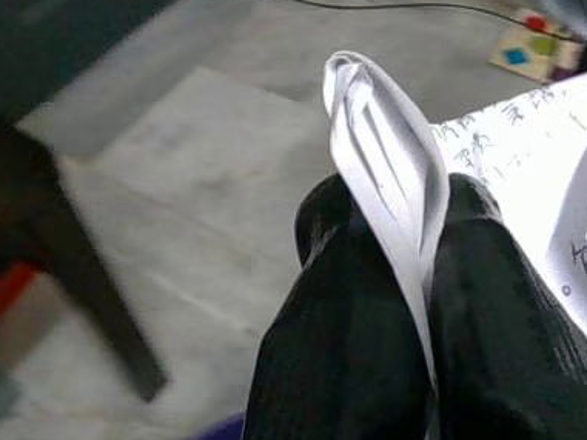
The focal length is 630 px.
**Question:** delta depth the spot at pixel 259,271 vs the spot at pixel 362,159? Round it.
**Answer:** 0.81 m.

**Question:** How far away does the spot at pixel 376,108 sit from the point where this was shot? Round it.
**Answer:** 0.07 m.

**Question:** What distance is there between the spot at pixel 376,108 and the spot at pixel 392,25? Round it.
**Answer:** 1.13 m.

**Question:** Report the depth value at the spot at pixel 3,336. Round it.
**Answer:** 0.87 m.

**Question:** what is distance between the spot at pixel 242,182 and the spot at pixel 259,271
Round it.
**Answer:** 0.15 m.

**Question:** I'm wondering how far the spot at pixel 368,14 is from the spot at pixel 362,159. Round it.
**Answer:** 1.16 m.

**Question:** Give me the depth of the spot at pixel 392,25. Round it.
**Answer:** 1.14 m.

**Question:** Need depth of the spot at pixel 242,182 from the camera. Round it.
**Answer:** 0.96 m.

